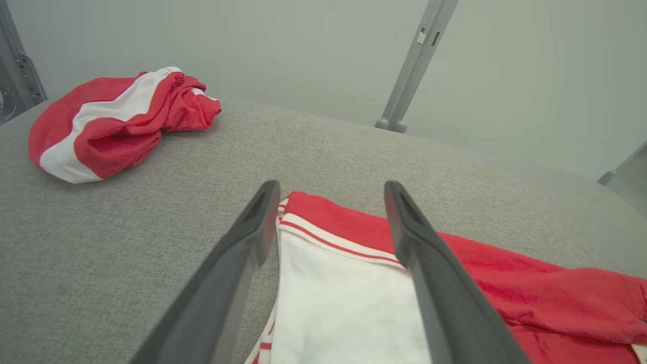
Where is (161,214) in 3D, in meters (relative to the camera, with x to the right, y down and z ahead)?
(-0.139, 0.028, 0.224)

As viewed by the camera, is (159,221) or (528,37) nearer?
(159,221)

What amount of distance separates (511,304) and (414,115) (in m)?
0.552

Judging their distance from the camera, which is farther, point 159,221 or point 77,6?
point 77,6

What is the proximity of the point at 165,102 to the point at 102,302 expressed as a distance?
0.203 metres

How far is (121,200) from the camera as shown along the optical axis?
0.225m

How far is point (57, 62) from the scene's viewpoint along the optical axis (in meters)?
0.580

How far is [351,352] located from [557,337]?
7.30 inches

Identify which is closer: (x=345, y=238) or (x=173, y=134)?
(x=345, y=238)

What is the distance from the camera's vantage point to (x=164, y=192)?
241mm

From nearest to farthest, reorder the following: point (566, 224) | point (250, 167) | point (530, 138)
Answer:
point (250, 167) < point (566, 224) < point (530, 138)

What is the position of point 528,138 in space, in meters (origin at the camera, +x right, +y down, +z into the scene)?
(0.606, -0.129, 0.762)

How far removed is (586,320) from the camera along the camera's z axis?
0.219m

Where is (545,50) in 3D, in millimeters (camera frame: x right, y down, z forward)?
(524, -309, 592)

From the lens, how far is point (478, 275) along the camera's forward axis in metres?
0.243

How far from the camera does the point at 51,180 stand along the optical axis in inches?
8.84

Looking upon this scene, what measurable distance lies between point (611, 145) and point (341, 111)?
89.1cm

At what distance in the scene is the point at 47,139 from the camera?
0.225 metres

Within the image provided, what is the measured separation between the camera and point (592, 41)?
581 millimetres

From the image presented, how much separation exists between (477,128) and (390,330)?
712mm

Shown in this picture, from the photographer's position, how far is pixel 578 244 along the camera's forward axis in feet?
1.088

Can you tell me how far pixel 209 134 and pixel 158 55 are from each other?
1.351ft

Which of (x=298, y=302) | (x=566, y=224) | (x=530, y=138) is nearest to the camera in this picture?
(x=298, y=302)
